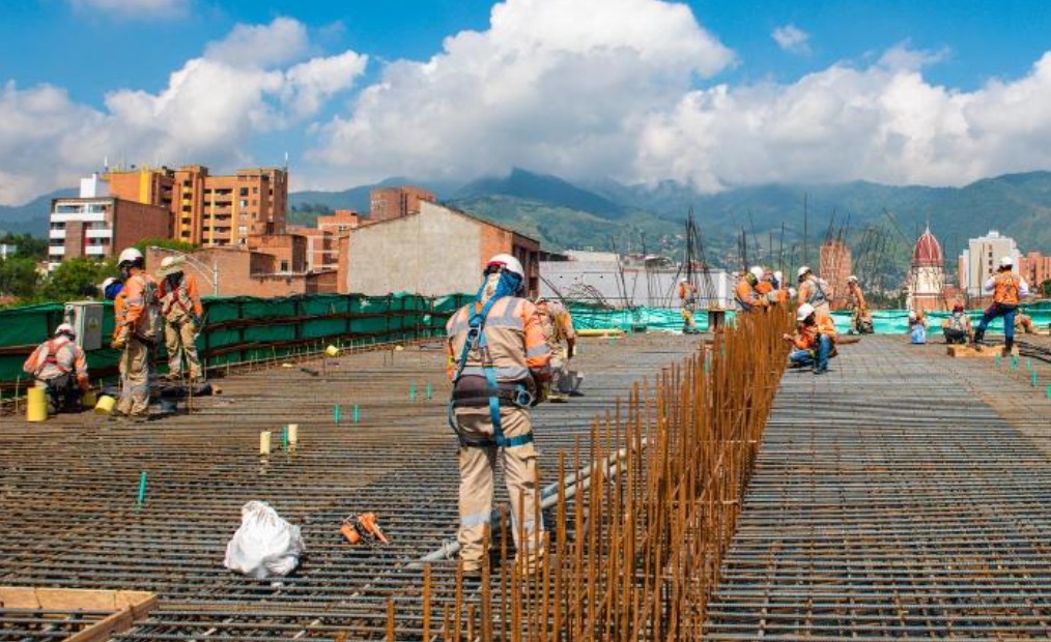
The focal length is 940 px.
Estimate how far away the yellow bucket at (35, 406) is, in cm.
900.0
